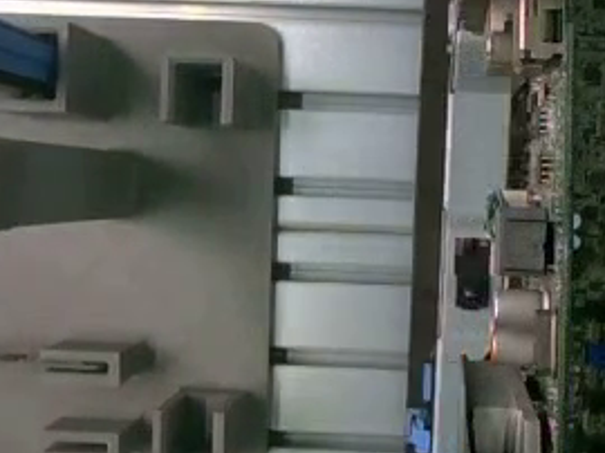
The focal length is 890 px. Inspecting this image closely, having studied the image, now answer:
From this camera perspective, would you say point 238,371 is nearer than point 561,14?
No

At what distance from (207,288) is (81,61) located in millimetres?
113

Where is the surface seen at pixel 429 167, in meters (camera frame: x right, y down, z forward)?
(0.056, -0.026, 0.389)

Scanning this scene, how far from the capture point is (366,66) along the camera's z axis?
409 millimetres

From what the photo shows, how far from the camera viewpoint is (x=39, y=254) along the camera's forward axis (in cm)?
43.6

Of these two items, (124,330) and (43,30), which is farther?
(124,330)

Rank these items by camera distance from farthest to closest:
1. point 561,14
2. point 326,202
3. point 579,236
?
1. point 326,202
2. point 579,236
3. point 561,14

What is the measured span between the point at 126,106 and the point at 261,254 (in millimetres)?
92

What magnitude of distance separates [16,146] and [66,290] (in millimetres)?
145

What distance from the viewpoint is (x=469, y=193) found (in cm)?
23.7

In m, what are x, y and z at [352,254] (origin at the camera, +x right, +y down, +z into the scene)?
(0.024, 0.013, 0.414)

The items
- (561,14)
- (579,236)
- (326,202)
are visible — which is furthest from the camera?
(326,202)

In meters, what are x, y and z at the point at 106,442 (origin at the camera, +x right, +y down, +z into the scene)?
(-0.084, 0.096, 0.409)

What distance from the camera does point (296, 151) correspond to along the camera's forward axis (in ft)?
1.37

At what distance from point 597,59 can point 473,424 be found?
0.28 meters

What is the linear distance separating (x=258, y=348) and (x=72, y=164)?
0.12 metres

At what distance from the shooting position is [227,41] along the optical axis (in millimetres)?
416

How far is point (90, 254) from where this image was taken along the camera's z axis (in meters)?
0.43

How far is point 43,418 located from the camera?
436 millimetres

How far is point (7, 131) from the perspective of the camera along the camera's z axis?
0.43 meters

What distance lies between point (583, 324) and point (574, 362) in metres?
0.02

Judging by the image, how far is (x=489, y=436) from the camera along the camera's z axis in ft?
0.45

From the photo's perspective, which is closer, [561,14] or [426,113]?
[561,14]
